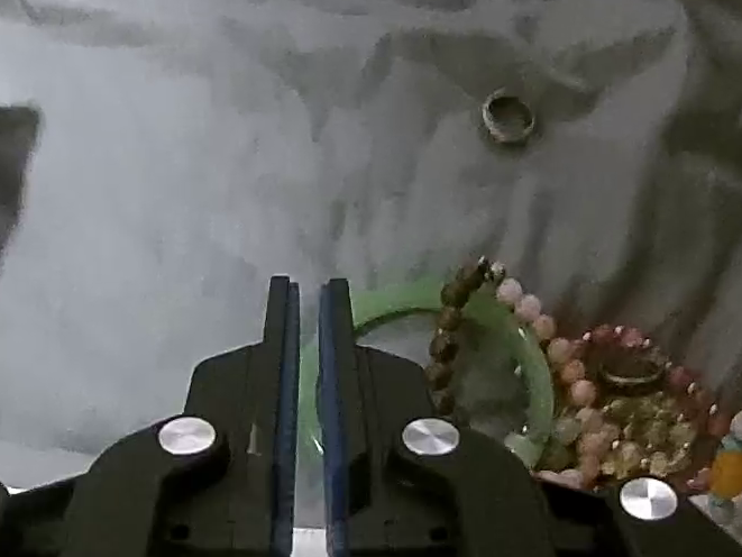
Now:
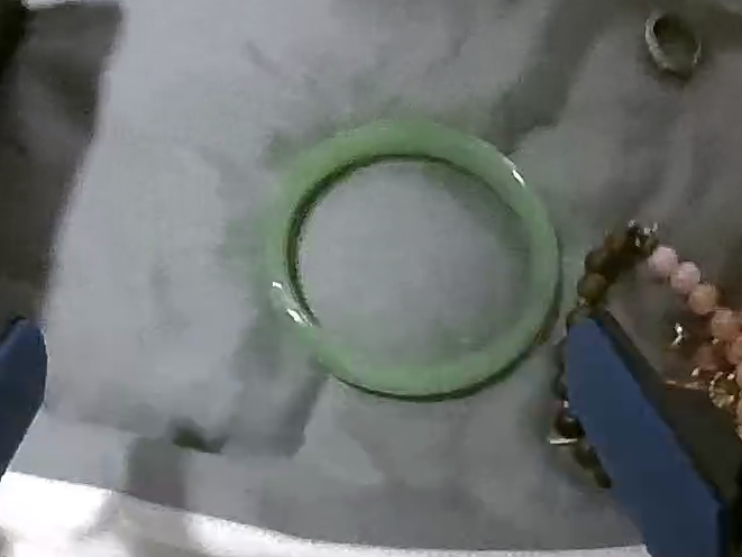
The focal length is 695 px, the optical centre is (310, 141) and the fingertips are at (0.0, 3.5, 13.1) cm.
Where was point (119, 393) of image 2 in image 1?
[38, 416]
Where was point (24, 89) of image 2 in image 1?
out of view
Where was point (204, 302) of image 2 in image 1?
[107, 342]
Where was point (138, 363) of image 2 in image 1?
[54, 392]
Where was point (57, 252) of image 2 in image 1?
out of view
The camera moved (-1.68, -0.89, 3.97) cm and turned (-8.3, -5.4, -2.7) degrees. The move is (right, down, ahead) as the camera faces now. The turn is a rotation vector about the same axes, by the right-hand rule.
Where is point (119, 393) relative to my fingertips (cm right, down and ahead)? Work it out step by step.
Same point in image 1: (38, 416)
Lens distortion: too large to triangulate
Depth by eye ≈ 14.9 cm
Right of the camera ≈ -4.4 cm
Down from the camera ≈ 5.8 cm
Offset = (right, down, depth) - fingertips = (-4.4, 5.8, 14.9) - (0.0, 3.5, 13.1) = (-4.4, 2.3, 1.8) cm
Between the fingers? no
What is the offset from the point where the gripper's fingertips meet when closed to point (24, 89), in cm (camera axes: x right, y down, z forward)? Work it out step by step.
Same point in image 1: out of view, so can't triangulate
Depth by eye ≈ 19.8 cm
Right of the camera ≈ -8.7 cm
Down from the camera ≈ -1.6 cm
Offset = (right, down, depth) - fingertips = (-8.7, -1.6, 19.8) - (0.0, 3.5, 13.1) = (-8.7, -5.1, 6.7) cm
Between the fingers? no
